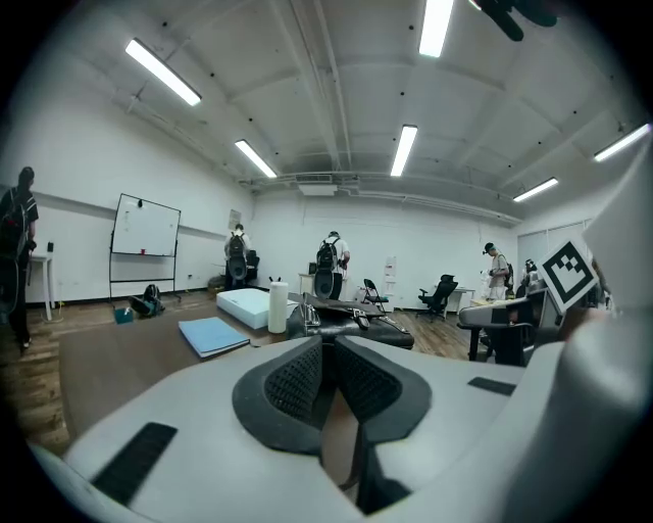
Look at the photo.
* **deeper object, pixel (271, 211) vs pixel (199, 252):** pixel (271, 211)
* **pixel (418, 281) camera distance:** 3.74 m
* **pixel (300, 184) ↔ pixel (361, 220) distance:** 1.87 m
